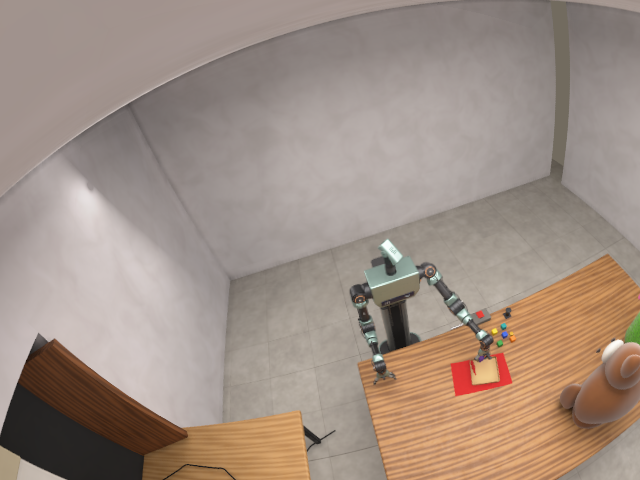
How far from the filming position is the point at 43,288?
53.22 inches

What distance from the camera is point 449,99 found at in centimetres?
338.7

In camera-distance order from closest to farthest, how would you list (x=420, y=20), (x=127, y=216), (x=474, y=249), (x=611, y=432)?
(x=611, y=432) < (x=127, y=216) < (x=420, y=20) < (x=474, y=249)

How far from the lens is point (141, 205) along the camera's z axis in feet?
9.115

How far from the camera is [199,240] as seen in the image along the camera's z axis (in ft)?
12.998

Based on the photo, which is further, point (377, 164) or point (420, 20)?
point (377, 164)

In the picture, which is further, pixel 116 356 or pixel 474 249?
pixel 474 249

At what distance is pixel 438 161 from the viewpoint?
3.902m

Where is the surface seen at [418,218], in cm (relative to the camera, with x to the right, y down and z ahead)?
(144.4, -31.5, 442.7)

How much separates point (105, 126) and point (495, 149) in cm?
482.9

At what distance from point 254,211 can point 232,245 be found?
2.085ft

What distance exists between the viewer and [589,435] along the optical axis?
1.179m

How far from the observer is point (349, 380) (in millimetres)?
2895

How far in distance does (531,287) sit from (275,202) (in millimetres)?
3288

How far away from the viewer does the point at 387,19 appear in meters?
2.746

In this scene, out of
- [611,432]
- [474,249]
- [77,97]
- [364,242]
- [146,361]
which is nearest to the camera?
[77,97]

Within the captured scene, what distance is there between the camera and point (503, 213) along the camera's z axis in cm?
399.2

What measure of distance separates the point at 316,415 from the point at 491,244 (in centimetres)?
294.8

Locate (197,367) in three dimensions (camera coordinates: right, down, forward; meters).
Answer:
(-1.250, 1.301, 2.847)

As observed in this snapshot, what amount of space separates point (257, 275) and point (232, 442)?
275.5cm

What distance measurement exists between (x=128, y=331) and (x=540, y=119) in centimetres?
566.1

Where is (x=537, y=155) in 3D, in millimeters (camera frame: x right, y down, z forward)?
(3467, -1347, 4027)

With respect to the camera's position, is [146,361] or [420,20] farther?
[420,20]
